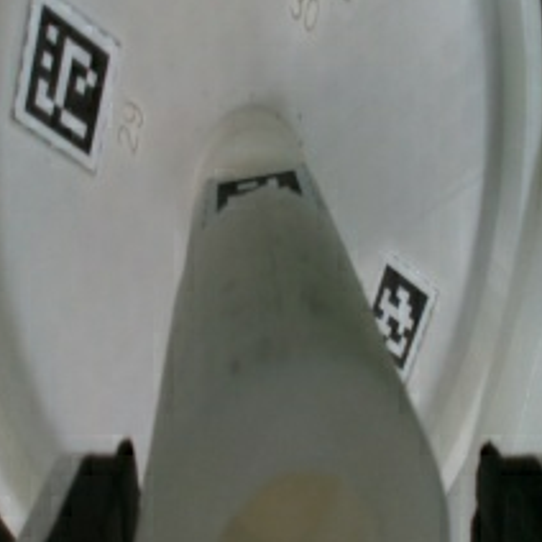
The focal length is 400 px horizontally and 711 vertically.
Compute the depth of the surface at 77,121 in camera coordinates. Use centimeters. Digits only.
12.9

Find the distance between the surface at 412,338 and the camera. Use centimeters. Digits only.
16.0

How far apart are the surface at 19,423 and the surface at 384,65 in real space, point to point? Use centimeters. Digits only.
14.5

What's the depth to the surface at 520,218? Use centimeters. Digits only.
14.2

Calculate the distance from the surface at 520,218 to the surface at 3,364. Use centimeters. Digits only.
18.1

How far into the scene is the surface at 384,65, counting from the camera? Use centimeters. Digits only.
13.8

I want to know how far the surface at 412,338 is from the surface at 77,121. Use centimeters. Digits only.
12.8

